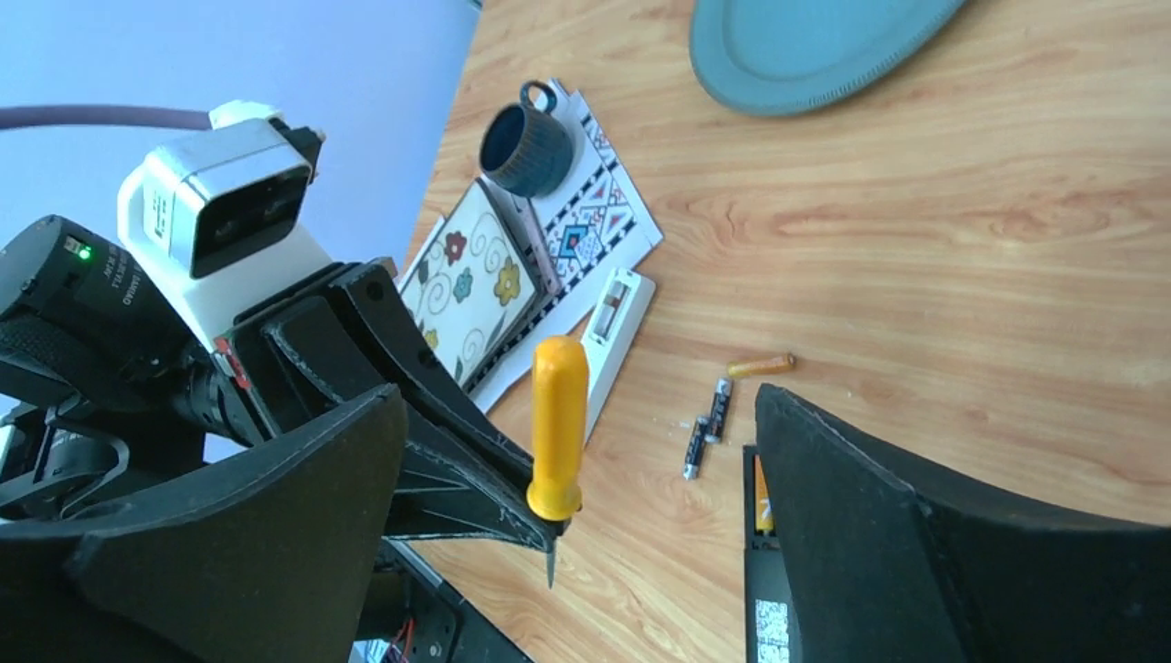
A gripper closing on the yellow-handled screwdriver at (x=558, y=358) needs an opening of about 1.6cm.
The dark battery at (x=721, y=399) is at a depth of 38.9cm.
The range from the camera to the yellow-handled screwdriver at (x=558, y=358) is 16.6cm.
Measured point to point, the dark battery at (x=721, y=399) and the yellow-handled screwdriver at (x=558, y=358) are 24.6cm apart.
